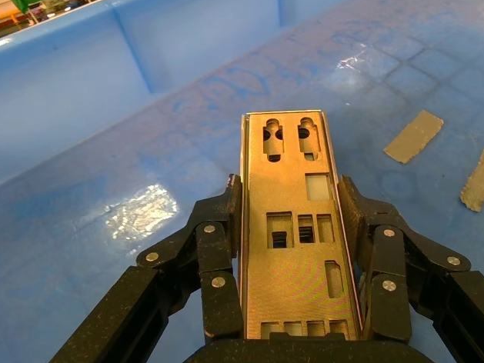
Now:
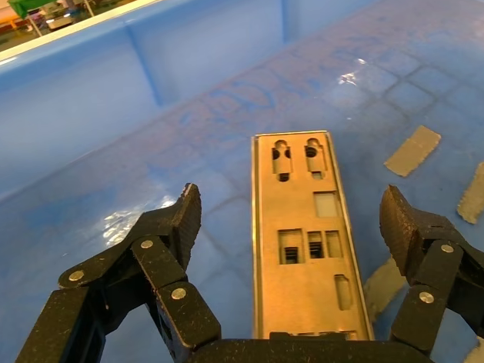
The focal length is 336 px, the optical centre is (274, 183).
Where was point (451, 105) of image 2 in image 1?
[454, 89]
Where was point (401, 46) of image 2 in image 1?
[402, 29]
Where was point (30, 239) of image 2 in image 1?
[17, 231]
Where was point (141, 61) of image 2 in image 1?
[129, 46]
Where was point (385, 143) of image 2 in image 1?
[384, 129]
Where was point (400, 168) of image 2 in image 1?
[400, 155]
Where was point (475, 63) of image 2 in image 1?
[480, 45]
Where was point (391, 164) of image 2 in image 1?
[390, 151]
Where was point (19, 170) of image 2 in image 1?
[6, 160]
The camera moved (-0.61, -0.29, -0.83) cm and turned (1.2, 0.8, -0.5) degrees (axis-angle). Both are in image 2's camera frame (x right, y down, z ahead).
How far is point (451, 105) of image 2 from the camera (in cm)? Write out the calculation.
In image 1: (454, 89)
Lens distortion: small
Corrected for the turn = (454, 89) rotated by (-1.2, -0.8, 0.5) degrees = (448, 99)
Disparity in y = 99 - 105 = -6 px, too small to triangulate
Estimated depth: about 24.0 cm
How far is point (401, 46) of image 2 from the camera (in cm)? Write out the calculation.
In image 1: (402, 29)
Lens distortion: small
Corrected for the turn = (402, 29) rotated by (-1.2, -0.8, 0.5) degrees = (397, 39)
Disparity in y = 39 - 46 = -7 px, too small to triangulate
Estimated depth: about 29.1 cm
